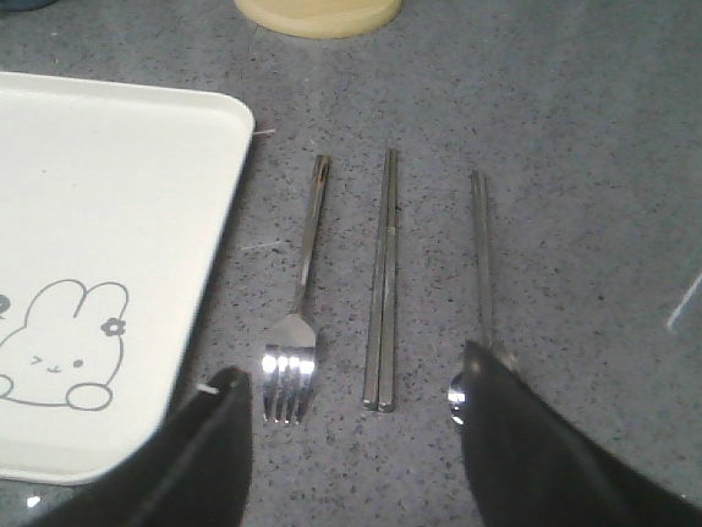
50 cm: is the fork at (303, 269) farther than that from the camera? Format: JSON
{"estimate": false}
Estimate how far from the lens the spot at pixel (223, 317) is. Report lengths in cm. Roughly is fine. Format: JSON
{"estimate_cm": 31}
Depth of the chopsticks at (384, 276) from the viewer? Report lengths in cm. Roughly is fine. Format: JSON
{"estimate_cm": 33}
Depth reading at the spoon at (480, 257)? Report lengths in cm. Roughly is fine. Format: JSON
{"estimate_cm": 35}
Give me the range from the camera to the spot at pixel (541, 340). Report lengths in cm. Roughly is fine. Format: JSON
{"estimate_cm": 31}
